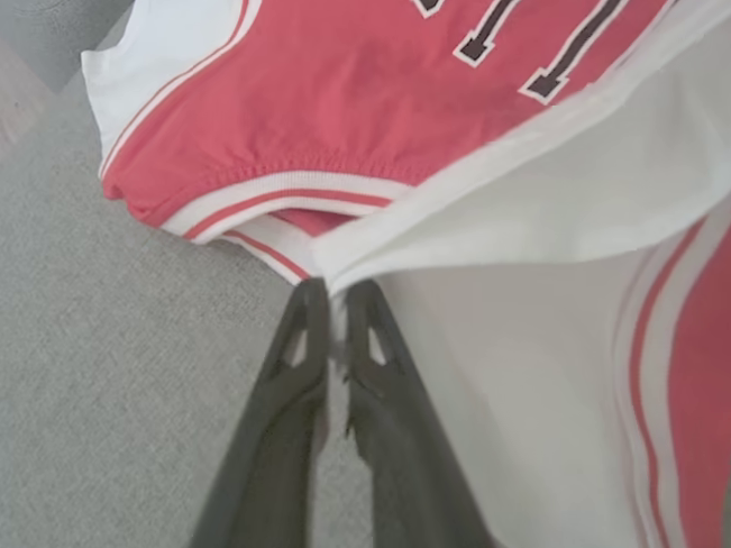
[request] What's the camera depth reading for pixel x=628, y=392?
[reply] roughly 13.0 centimeters
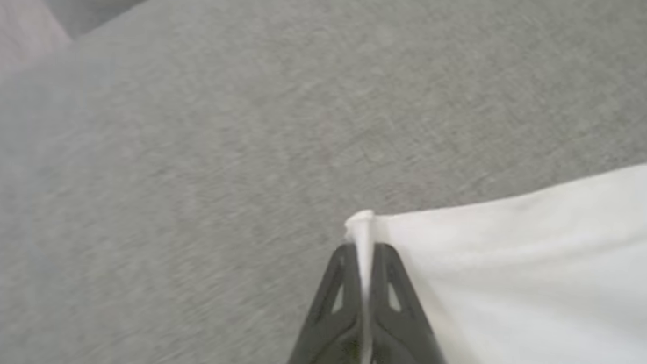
[request] What's the camera depth reading for pixel x=208, y=110?
[reply] roughly 14.6 centimeters
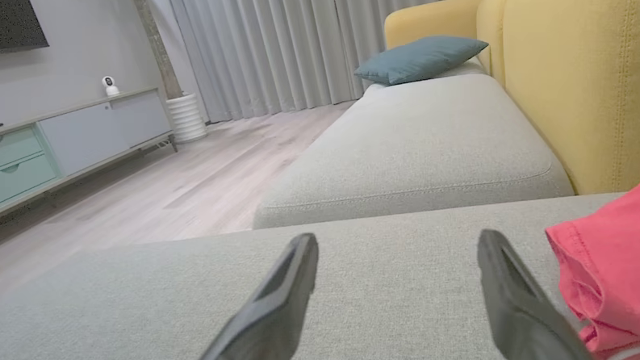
[request] What's the camera depth reading for pixel x=539, y=359?
[reply] roughly 6.4 centimeters
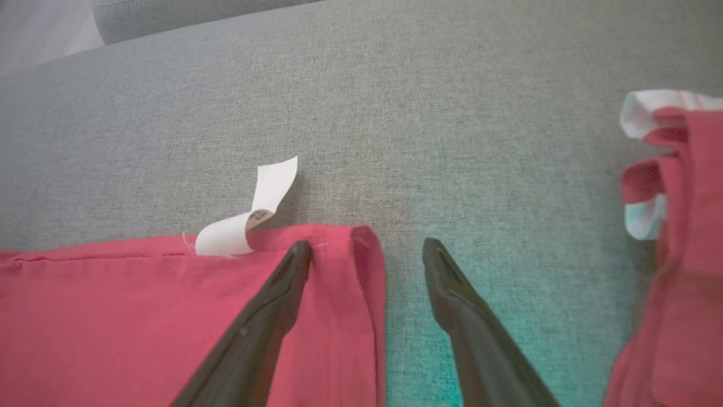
[request] What's the camera depth reading for pixel x=262, y=217?
[reply] roughly 11.9 centimeters
